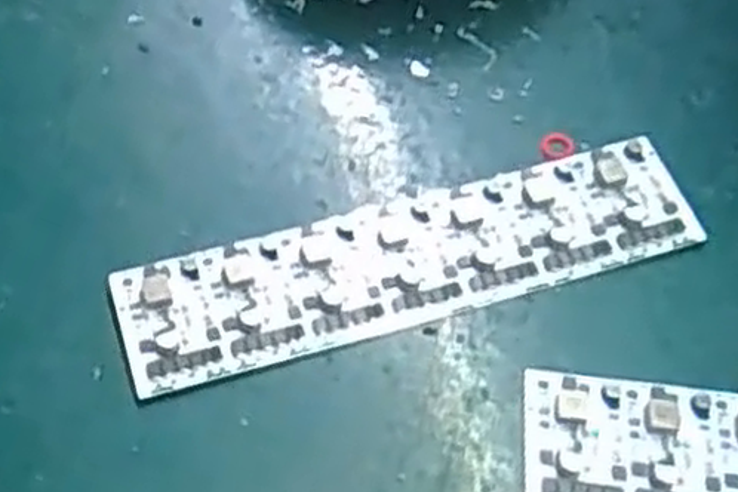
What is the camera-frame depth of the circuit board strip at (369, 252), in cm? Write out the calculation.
Edge pixels: (121, 339), (677, 188)
Real span parallel to the image plane ~ 17.3 cm
Apparent span = sqrt((677 - 121)**2 + (339 - 188)**2) = 576 px
Focal length ~ 1120 px
Distance = focal length * real span / apparent span = 1120 * 17.3 / 576 = 33.6 cm
